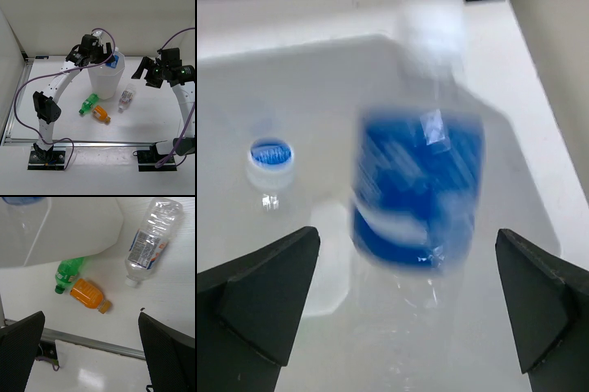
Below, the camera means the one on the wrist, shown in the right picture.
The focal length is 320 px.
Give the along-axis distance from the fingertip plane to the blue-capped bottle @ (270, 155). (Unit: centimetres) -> ~19.9 centimetres
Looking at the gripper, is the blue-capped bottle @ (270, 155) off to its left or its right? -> Left
